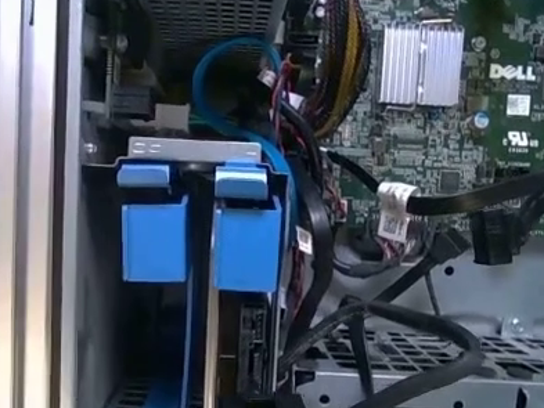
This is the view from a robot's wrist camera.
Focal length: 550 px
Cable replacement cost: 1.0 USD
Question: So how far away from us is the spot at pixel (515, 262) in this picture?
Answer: 349 mm.

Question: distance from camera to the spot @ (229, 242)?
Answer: 175 mm.

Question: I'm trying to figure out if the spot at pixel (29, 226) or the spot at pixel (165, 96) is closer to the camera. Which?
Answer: The spot at pixel (165, 96).

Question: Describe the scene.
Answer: The view looks into an open metal computer case. Two bright blue plastic pieces sit on the left, with black cables and a thin blue cable running nearby. A green circuit board with a silver finned heatsink is at the upper right.

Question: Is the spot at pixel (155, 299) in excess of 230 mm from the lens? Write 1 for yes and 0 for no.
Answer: 1

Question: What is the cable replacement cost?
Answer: 1.0 USD

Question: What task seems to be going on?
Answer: Someone or something appears to be working on or inspecting the inside of an open computer.

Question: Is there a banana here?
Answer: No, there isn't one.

